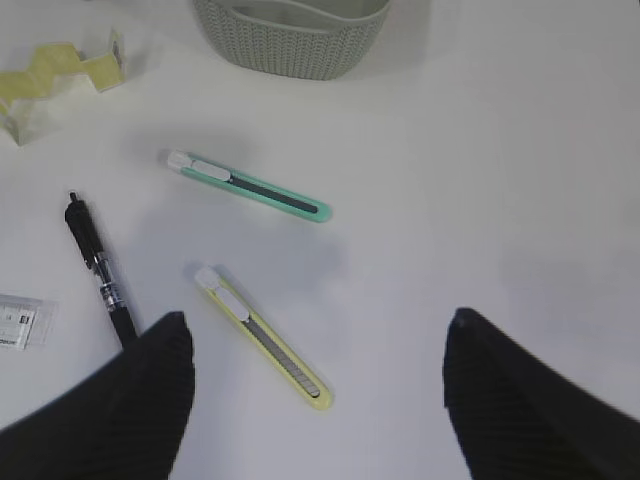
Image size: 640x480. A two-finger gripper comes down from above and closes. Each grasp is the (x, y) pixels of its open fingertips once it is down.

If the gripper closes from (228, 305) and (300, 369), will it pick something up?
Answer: No

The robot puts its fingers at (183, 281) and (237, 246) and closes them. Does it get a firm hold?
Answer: No

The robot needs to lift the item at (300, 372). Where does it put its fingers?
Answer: [[243, 356], [283, 317]]

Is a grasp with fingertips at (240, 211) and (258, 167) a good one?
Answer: Yes

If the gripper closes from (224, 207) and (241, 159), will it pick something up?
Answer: Yes

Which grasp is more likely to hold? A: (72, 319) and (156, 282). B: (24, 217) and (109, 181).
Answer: A

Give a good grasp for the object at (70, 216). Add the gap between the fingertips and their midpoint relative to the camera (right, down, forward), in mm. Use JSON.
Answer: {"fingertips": [[50, 272], [135, 230]], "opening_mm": 62, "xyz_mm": [-161, 21, 350]}

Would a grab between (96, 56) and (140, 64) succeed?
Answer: Yes

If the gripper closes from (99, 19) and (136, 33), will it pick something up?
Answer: No

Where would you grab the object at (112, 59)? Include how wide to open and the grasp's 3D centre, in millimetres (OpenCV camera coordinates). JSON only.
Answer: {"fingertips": [[92, 46], [138, 39]], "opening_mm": 36, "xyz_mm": [-166, -143, 398]}

